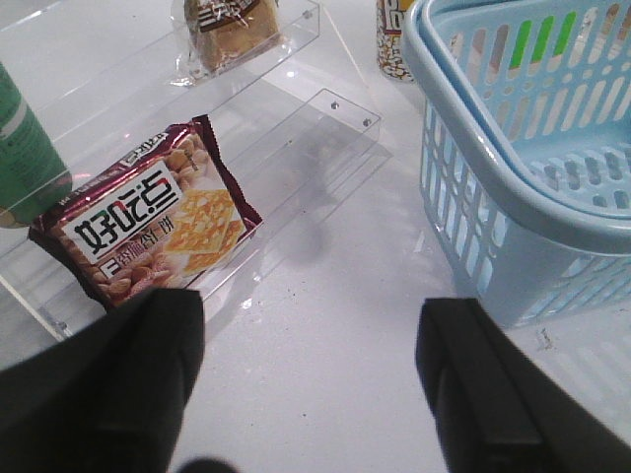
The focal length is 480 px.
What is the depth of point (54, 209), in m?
0.32
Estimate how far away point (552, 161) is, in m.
0.49
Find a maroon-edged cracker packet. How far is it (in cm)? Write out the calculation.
Position in the image: (163, 217)
Edges: (75, 275), (229, 172)
Apparent size = sqrt((229 - 75)**2 + (275 - 172)**2) = 185 px
Actual size ~ 13.6 cm
Depth = focal length * actual size / apparent size = 480 * 13.6 / 185 = 35.3 cm
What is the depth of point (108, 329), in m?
0.09
